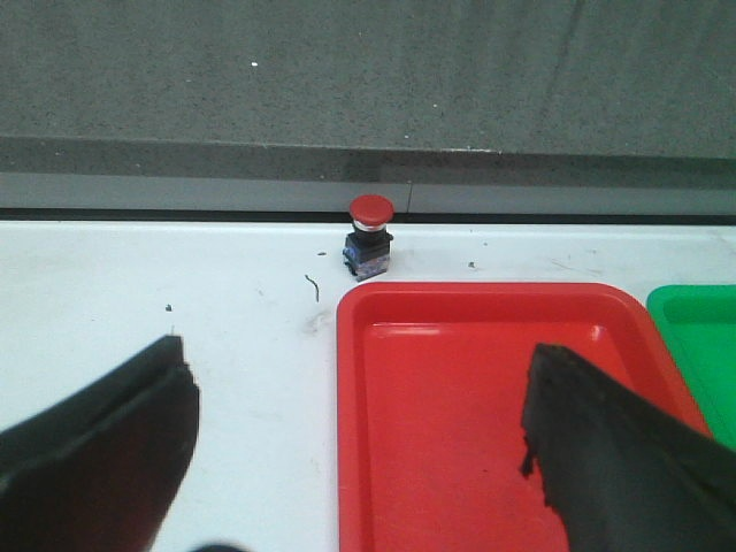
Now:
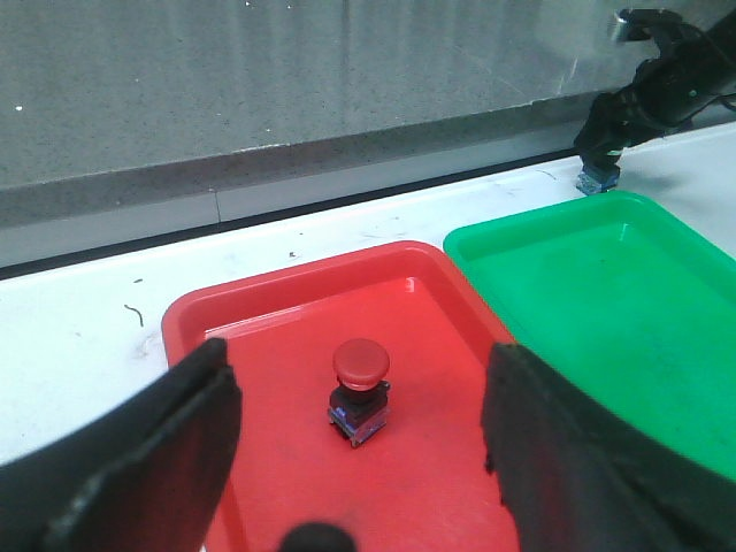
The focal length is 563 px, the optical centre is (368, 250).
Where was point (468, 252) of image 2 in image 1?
[674, 315]
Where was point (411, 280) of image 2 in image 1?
[598, 328]
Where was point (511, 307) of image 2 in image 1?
[713, 395]
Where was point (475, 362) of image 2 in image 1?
hidden
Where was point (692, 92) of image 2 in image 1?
out of view
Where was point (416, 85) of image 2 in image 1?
[656, 109]
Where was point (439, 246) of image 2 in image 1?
[641, 300]
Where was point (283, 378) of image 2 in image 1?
[441, 398]
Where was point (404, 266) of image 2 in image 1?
[594, 311]
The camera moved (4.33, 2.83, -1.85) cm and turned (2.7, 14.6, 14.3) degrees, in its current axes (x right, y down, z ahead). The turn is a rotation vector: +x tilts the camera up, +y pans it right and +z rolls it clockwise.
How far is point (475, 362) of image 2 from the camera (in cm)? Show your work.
Match in image 1: hidden, so can't triangulate
Depth ≈ 47.3 cm
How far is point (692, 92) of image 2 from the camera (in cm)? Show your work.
Match in image 1: out of view, so can't triangulate
Depth ≈ 53.2 cm
